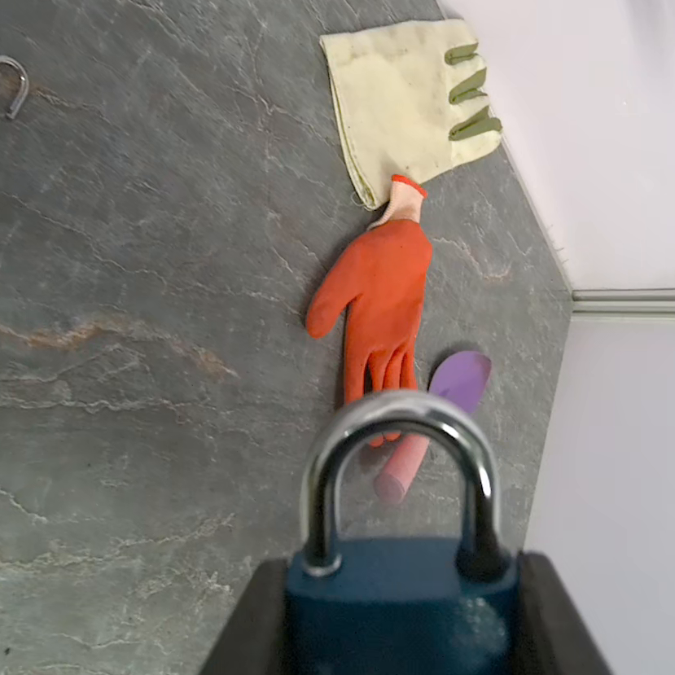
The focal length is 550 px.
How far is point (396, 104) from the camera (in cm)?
47.7
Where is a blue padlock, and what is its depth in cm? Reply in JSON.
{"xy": [399, 606], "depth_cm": 8.2}
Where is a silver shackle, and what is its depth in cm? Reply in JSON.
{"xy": [420, 413], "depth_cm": 8.9}
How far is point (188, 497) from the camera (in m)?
0.321
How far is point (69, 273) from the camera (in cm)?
27.2
